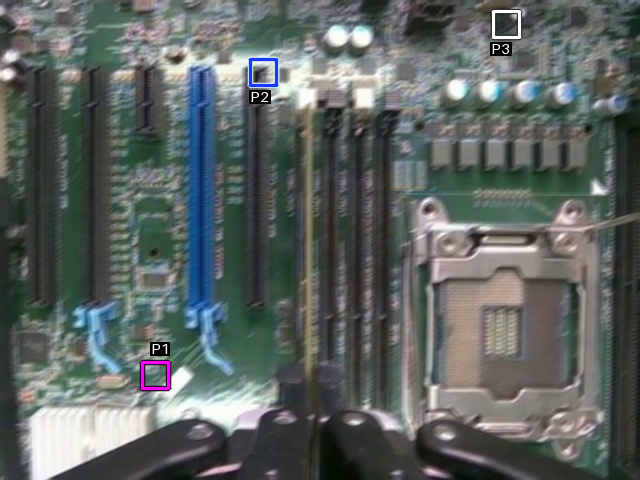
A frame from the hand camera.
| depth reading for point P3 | 0.198 m |
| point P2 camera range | 0.189 m |
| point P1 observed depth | 0.200 m |
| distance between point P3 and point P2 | 0.094 m |
